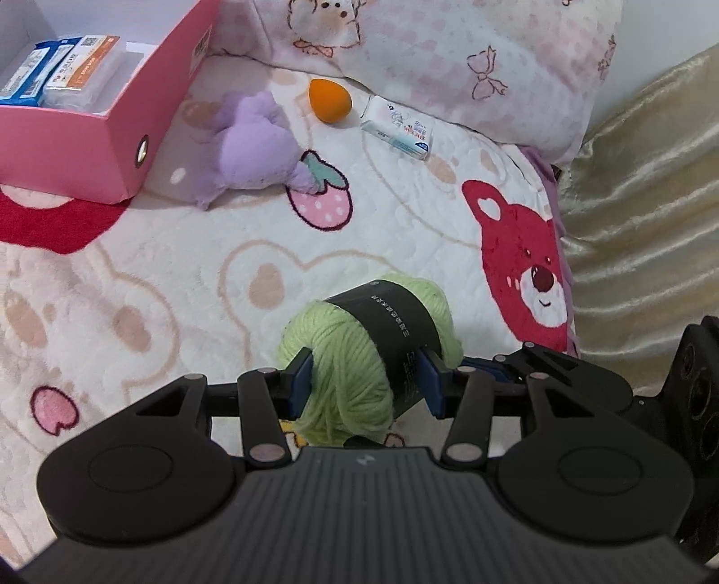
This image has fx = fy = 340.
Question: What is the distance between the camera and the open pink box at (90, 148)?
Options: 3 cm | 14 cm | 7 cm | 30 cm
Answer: 14 cm

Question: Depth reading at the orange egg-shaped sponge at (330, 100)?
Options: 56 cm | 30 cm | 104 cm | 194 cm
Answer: 30 cm

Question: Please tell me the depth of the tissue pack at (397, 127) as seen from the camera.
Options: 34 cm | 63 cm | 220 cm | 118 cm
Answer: 34 cm

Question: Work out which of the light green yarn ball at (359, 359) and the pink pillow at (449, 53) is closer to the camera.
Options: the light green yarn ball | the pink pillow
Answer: the light green yarn ball

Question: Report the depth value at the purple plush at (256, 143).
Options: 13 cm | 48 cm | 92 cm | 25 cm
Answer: 25 cm

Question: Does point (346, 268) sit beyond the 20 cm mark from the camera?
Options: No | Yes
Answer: Yes

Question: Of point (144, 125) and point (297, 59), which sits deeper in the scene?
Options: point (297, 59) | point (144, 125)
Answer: point (297, 59)

